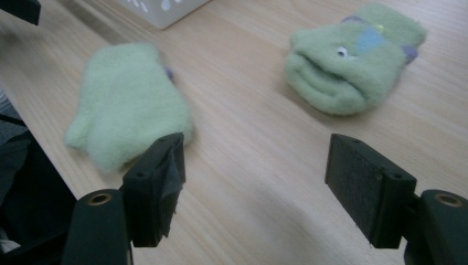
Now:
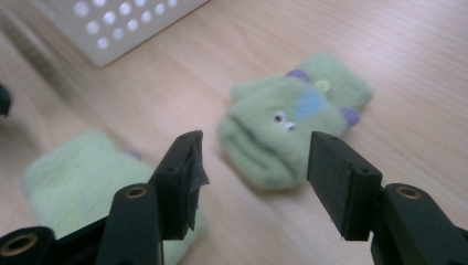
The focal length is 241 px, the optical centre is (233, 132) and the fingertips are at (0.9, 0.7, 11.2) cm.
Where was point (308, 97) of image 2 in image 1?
[367, 34]
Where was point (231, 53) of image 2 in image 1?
[280, 14]
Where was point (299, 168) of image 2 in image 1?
[371, 87]
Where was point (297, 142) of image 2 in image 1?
[366, 67]
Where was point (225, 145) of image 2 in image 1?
[292, 79]
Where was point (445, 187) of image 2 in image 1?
out of view
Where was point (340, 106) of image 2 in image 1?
[397, 44]
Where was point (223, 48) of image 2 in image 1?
[272, 10]
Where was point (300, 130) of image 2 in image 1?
[366, 59]
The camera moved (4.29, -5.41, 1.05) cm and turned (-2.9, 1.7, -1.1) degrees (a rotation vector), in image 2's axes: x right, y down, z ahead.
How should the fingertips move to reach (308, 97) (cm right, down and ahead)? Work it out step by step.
Match in image 1: (367, 34)
Lens distortion: small
With the camera's turn undone = (367, 34) rotated by (2.9, -1.7, 1.1) degrees = (363, 24)
Disparity in y = 24 - 97 = -73 px
Pixels from centre = 24 - 132 = -108 px
Depth = (focal length · move down - pixels from centre · move ahead) / disparity = (241 · (-5.41) - (-108) · 1.05) / (-73) = (-1303.81 - (-113.4)) / (-73) = -1190.41 / (-73) = 16.3 cm
Right of the camera = (x - centre x) · depth / focal length = (308 - 233) · 16.3 / 241 = 5.1 cm
Down from the camera = (y - centre y) · depth / focal length = (97 - 132) · 16.3 / 241 = -2.4 cm
From the fingertips = (right, down, depth) - fingertips = (5.1, -2.4, 16.3) - (0.9, 0.7, 11.2) = (4.2, -3.1, 5.1) cm
Is that point where the fingertips would close? no
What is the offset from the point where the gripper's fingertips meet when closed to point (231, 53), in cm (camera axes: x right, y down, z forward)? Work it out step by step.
Match in image 1: (280, 14)
Lens distortion: small
With the camera's turn undone = (280, 14) rotated by (2.9, -1.7, 1.1) degrees = (276, 0)
Disparity in y = 0 - 53 = -53 px
Pixels from centre = 0 - 132 = -132 px
Depth = (focal length · move down - pixels from centre · move ahead) / disparity = (241 · (-5.41) - (-132) · 1.05) / (-53) = (-1303.81 - (-138.6)) / (-53) = -1165.21 / (-53) = 22.0 cm
Right of the camera = (x - centre x) · depth / focal length = (231 - 233) · 22.0 / 241 = -0.2 cm
Down from the camera = (y - centre y) · depth / focal length = (53 - 132) · 22.0 / 241 = -7.2 cm
From the fingertips = (right, down, depth) - fingertips = (-0.2, -7.2, 22.0) - (0.9, 0.7, 11.2) = (-1.1, -7.9, 10.8) cm
Is that point where the fingertips would close? no
